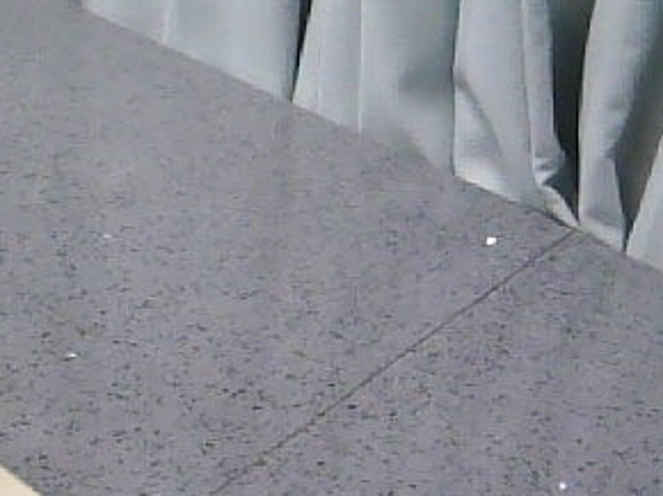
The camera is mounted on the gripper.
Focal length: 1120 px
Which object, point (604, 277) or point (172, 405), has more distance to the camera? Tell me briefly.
Point (604, 277) is deeper.

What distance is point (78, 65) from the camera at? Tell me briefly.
698 mm from the camera.

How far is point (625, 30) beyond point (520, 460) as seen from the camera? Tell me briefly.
102 mm more distance.

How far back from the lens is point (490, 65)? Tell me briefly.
595 mm or so.

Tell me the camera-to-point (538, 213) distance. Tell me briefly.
612 mm from the camera.

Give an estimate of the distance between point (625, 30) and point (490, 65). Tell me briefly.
It comes to 81 mm.

